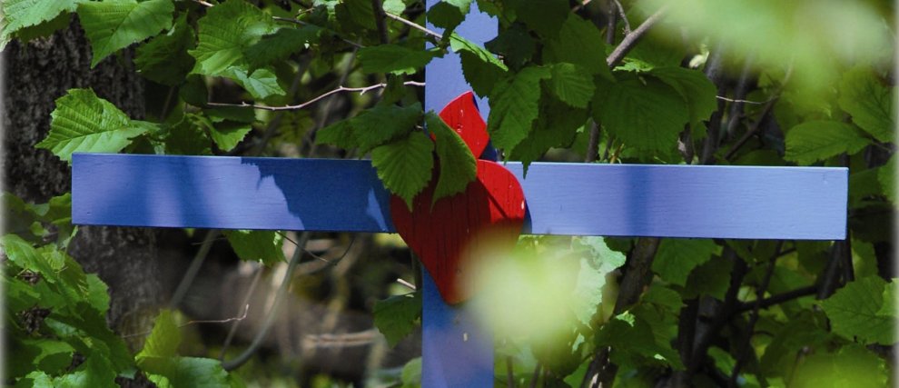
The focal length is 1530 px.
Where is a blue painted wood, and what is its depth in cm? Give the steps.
Location: (540, 186)
Endpoints: (72, 192), (845, 203)
Apparent span = sqrt((845 - 72)^2 + (203 - 192)^2) = 773 px
Real span ≈ 66.3 cm
Distance = focal length * real span / apparent span = 1530 * 66.3 / 773 = 131.2 cm
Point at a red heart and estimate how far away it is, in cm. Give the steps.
Location: (461, 212)
Endpoints: (443, 299), (472, 95)
Apparent span = sqrt((472 - 443)^2 + (299 - 95)^2) = 206 px
Real span ≈ 17.4 cm
Distance = focal length * real span / apparent span = 1530 * 17.4 / 206 = 129.2 cm
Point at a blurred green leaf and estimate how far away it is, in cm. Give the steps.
Location: (861, 312)
Endpoints: (840, 289), (890, 343)
Apparent span = sqrt((890 - 840)^2 + (343 - 289)^2) = 74 px
Real span ≈ 7.3 cm
Distance = focal length * real span / apparent span = 1530 * 7.3 / 74 = 150.9 cm
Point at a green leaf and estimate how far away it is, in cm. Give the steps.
Location: (87, 125)
Endpoints: (50, 126), (144, 125)
Apparent span = sqrt((144 - 50)^2 + (126 - 125)^2) = 94 px
Real span ≈ 8.8 cm
Distance = focal length * real span / apparent span = 1530 * 8.8 / 94 = 143.2 cm
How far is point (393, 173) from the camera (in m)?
1.229
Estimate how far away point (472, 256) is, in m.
1.298
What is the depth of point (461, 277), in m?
1.299
